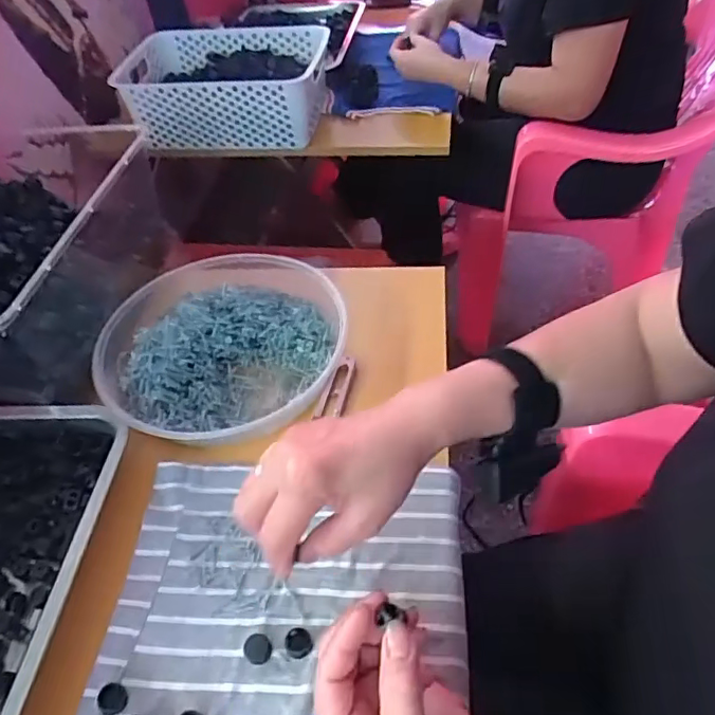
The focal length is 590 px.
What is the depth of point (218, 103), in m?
0.90
